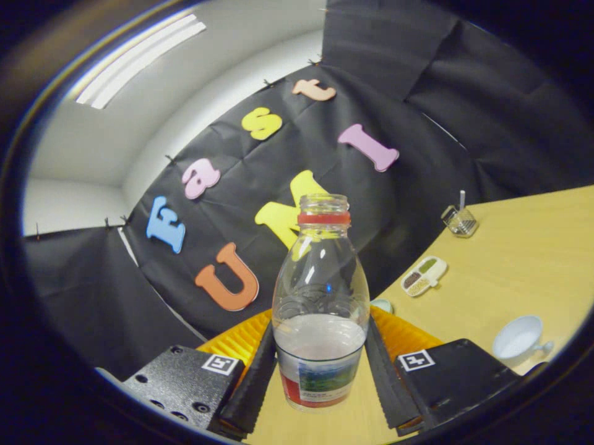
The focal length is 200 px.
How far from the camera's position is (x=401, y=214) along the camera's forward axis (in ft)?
2.481

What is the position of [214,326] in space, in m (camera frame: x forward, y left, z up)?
(0.841, 0.437, -0.590)

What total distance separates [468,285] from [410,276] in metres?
0.258

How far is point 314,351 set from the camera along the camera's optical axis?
0.087 m

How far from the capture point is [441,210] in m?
0.727

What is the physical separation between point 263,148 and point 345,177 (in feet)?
1.450

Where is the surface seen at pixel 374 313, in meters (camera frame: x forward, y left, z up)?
(0.116, -0.050, -0.070)

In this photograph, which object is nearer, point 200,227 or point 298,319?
point 298,319

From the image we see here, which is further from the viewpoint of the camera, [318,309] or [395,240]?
[395,240]

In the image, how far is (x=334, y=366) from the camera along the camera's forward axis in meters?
0.084

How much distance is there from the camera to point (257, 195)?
907 millimetres

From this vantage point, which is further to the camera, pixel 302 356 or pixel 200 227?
pixel 200 227

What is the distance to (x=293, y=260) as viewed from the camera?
10.8 centimetres

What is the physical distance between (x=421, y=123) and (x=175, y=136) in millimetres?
1547

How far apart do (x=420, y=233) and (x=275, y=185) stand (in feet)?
2.215

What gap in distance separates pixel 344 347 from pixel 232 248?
867 mm

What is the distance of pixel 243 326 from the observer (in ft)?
0.355

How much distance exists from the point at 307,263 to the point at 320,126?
0.982m

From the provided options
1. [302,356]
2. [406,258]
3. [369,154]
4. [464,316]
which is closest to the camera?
[302,356]

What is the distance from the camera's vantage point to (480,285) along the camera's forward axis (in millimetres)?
279

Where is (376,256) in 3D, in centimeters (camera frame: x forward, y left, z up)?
(74.5, -31.2, -15.2)

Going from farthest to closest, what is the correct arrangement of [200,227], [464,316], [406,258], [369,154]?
1. [200,227]
2. [369,154]
3. [406,258]
4. [464,316]

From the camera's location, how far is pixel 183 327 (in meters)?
0.795
